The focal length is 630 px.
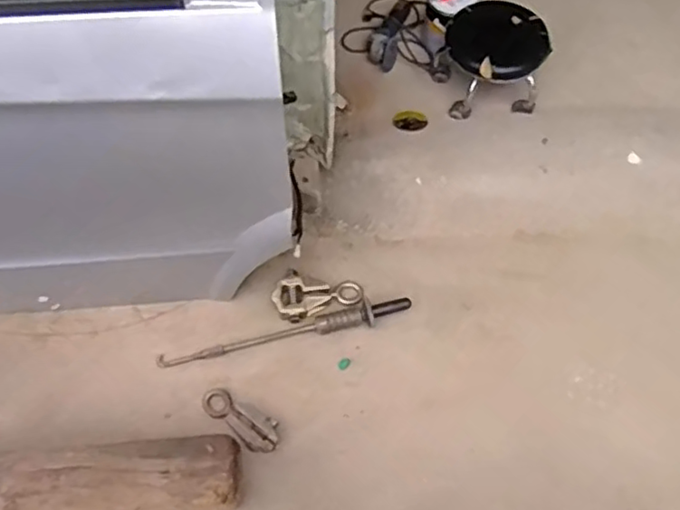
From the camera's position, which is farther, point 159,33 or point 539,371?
point 539,371

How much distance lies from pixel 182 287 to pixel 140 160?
35.5cm

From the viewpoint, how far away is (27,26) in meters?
0.985

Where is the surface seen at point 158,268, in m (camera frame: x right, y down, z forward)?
(-0.402, 0.031, 1.404)

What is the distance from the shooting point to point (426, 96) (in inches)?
70.75

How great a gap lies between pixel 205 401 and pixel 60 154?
23.18 inches

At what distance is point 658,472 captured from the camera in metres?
1.322

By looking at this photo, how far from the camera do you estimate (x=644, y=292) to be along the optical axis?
1.535 m

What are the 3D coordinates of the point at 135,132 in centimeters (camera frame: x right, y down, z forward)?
(-36.6, -21.8, 114.4)

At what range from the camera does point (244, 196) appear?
4.165 ft

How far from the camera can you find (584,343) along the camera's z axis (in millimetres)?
1467

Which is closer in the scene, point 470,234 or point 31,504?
point 31,504

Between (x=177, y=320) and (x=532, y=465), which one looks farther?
(x=177, y=320)

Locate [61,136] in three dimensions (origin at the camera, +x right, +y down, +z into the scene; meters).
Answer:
(-0.490, -0.208, 1.125)

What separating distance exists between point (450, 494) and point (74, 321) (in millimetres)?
926

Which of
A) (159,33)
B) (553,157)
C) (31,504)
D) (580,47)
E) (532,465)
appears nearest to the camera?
(159,33)

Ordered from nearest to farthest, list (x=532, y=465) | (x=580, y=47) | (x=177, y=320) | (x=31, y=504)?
(x=31, y=504), (x=532, y=465), (x=177, y=320), (x=580, y=47)

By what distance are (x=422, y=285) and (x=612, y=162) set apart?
2.005 ft

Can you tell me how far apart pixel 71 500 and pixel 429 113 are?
127.0 centimetres

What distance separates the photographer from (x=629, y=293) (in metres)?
1.532

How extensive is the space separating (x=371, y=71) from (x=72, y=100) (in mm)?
986

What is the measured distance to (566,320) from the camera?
1492 mm

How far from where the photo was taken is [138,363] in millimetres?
1427
